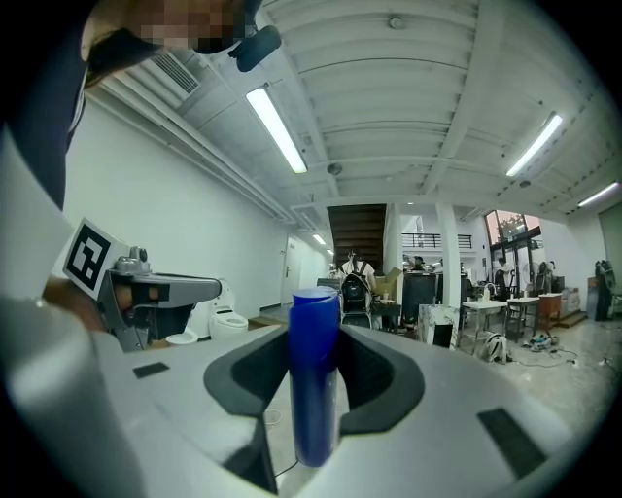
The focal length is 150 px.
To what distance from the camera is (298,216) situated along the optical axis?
11.387ft

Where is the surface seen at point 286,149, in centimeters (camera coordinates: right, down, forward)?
(-30.7, -119.5, 149.4)

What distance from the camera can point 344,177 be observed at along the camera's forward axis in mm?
2474

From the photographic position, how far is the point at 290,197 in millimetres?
3227

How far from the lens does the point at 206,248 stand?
1988 mm

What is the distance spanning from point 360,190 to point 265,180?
1.87m

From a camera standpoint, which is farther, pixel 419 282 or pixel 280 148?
pixel 419 282

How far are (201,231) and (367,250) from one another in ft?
12.61

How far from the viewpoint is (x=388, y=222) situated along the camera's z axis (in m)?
3.21

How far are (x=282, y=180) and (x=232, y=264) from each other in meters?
1.82

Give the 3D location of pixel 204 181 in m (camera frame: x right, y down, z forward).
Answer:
(-1.688, -1.103, 1.863)

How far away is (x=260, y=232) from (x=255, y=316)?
73.66 inches

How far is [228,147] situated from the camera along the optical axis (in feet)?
5.80

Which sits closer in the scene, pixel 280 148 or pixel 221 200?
pixel 280 148

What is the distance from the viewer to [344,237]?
13.028 ft

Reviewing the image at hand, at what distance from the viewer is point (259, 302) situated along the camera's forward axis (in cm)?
315.7

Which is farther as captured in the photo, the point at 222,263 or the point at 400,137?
the point at 222,263
